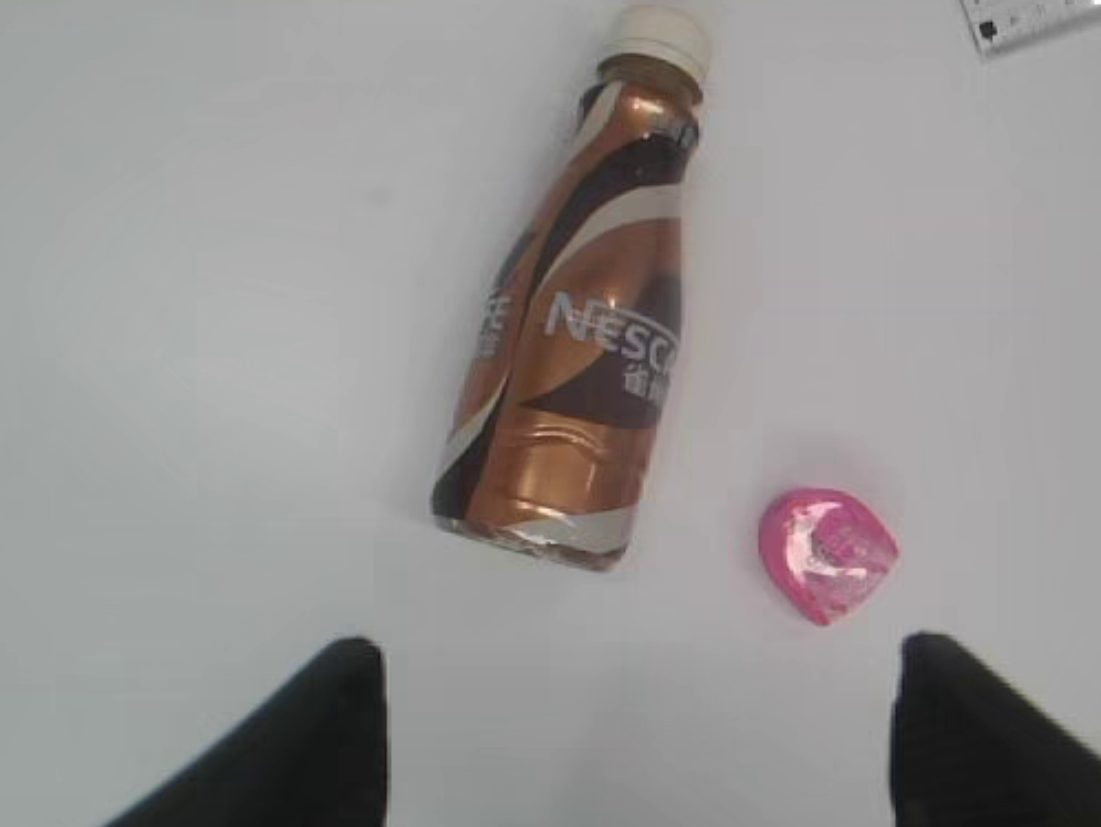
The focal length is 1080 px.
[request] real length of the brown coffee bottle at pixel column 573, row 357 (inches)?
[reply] At its longest, the brown coffee bottle at pixel column 573, row 357 measures roughly 6.4 in.
